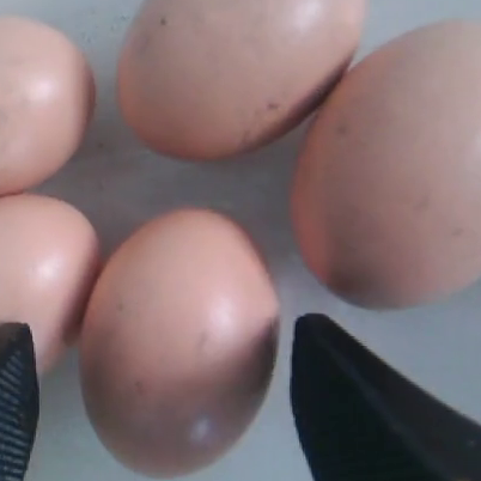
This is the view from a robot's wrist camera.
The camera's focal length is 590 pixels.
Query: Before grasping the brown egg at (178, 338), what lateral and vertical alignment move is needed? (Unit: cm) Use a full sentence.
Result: For a straight-on approach to the brown egg at (178, 338), shift the end effector 0.3cm to the right and 1.0cm up.
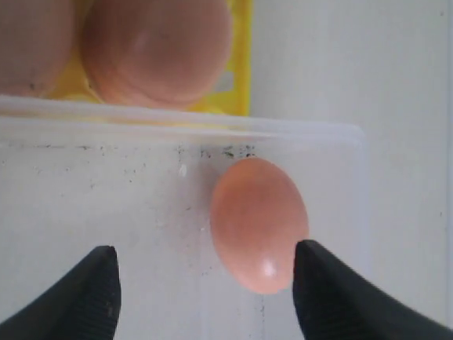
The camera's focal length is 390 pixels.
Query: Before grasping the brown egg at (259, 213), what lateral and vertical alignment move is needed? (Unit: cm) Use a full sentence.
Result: For a straight-on approach to the brown egg at (259, 213), shift the end effector 2.1cm to the right and 0.3cm up.
